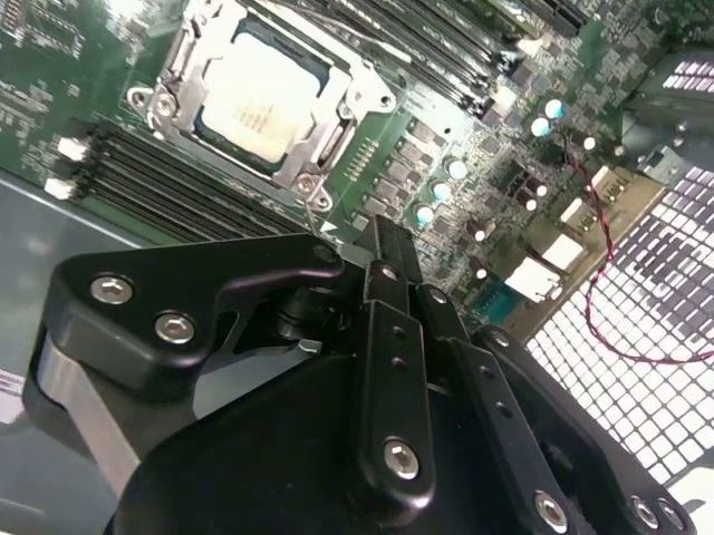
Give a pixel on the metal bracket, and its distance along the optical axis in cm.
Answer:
(340, 117), 20.0 cm

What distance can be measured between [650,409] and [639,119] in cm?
13.9

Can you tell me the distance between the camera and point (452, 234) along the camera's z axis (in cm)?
23.3

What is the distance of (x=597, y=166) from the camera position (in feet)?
0.673

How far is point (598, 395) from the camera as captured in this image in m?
0.171

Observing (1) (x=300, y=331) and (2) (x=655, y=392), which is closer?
(1) (x=300, y=331)

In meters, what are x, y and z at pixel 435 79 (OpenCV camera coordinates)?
(0.036, -0.083, 0.196)

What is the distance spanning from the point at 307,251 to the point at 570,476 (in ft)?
0.250

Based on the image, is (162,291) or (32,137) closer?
(162,291)

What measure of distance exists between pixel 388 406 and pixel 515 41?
169 mm

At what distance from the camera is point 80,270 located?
72 mm

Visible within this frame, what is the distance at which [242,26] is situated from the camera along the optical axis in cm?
18.1

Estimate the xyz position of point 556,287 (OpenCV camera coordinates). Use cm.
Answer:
(9.8, 1.1, 21.4)

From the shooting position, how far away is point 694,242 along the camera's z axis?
0.165m

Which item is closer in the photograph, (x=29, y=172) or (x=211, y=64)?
(x=211, y=64)

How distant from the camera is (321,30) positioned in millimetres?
186

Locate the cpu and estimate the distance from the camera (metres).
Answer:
[262, 95], 0.191 metres

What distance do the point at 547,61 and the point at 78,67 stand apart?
20.7 centimetres

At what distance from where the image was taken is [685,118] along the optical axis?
178 mm
